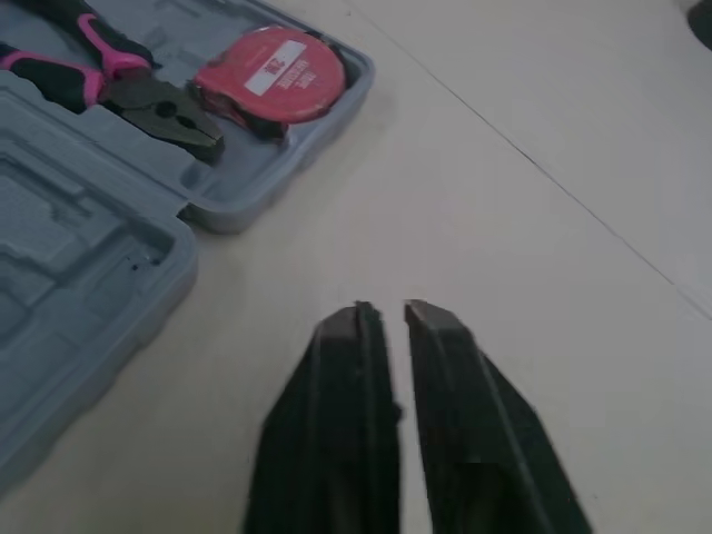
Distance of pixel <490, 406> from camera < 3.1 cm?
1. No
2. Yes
1
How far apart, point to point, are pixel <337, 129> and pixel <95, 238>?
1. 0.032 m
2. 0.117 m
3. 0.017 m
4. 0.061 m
2
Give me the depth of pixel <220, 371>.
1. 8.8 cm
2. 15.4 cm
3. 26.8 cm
2
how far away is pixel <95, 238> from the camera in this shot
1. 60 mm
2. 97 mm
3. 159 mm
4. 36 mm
3
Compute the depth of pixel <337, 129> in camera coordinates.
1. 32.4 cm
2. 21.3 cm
2
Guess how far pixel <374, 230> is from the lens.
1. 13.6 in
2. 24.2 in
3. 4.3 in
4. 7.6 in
4
